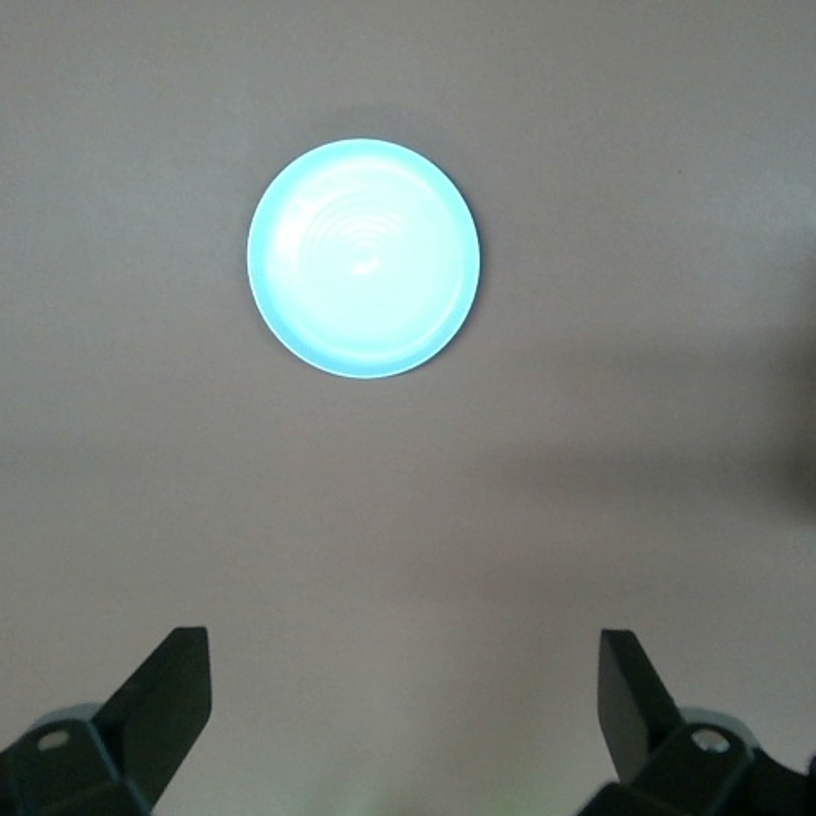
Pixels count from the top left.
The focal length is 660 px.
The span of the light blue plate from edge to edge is 18.7 centimeters.
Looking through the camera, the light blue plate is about 53.8 centimeters away.
